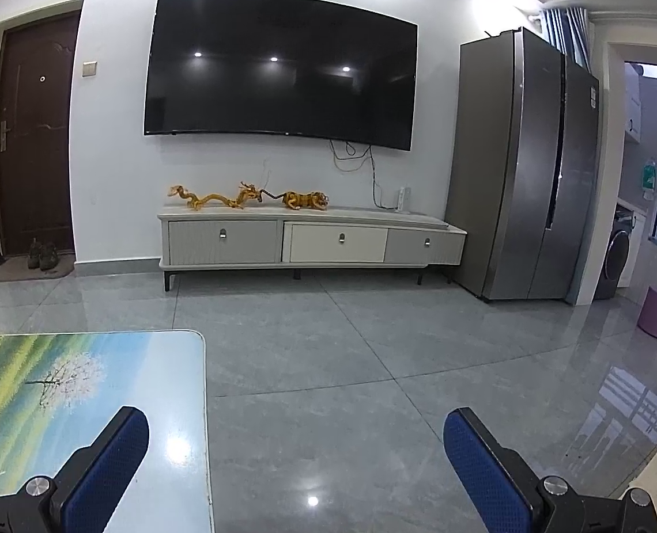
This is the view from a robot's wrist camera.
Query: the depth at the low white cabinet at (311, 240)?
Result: 193cm
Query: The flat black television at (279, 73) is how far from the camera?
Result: 178cm
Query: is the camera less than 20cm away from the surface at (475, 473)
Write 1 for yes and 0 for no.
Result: 1
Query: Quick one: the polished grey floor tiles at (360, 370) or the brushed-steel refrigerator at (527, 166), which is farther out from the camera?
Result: The brushed-steel refrigerator
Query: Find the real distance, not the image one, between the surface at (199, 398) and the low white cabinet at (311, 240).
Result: 159cm
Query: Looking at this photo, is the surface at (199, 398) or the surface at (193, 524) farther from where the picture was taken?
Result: The surface at (199, 398)
